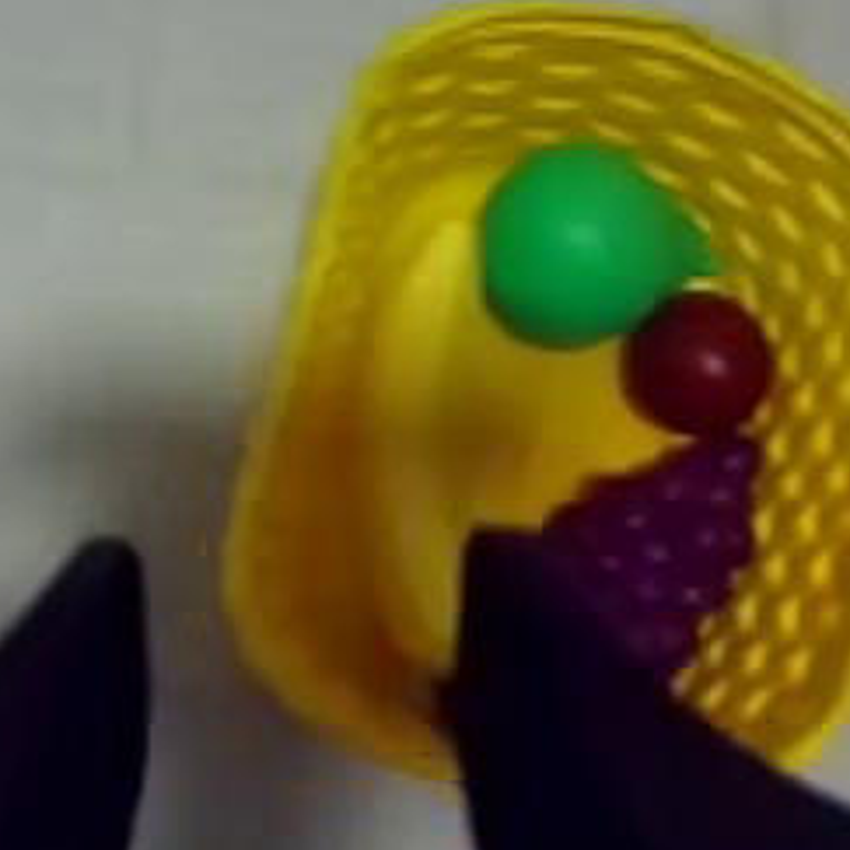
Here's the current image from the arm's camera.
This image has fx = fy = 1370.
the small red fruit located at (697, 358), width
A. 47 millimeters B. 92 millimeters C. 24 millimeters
A
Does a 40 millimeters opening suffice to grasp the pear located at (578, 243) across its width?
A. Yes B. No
B
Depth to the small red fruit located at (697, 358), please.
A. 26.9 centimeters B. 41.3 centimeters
B
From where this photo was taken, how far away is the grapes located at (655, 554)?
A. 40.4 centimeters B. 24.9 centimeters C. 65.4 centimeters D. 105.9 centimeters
A
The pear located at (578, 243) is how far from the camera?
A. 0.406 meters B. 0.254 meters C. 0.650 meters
A
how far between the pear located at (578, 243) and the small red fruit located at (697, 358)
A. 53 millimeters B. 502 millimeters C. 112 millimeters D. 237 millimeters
A
